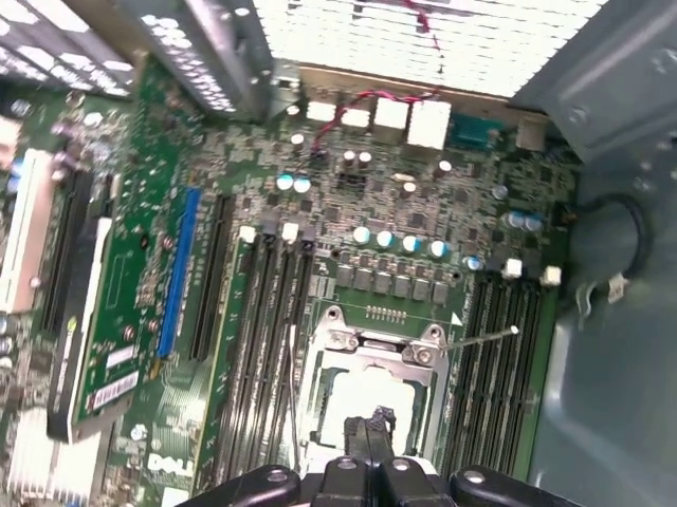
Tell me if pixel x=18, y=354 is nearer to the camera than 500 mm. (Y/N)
Y
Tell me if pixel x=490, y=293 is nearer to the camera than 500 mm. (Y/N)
Y
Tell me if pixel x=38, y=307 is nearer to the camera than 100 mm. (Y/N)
N
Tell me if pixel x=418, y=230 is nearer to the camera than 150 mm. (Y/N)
N
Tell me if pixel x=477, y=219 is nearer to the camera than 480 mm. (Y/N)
Y
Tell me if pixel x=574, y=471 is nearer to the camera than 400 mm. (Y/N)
Y
